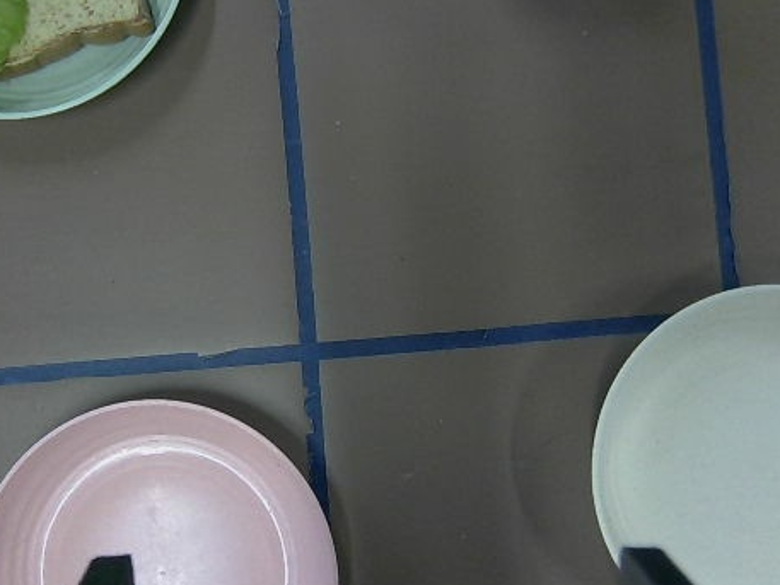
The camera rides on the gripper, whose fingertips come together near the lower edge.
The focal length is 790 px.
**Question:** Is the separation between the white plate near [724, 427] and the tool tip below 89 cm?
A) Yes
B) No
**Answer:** A

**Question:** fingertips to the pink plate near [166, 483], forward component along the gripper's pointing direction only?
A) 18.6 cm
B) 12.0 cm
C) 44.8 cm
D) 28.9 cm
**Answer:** D

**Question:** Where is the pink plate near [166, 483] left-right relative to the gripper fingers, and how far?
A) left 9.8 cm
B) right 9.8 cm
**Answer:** A

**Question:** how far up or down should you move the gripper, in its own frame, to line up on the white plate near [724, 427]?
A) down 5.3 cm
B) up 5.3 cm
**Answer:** A

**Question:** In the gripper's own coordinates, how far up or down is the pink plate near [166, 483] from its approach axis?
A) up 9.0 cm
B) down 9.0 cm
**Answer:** B

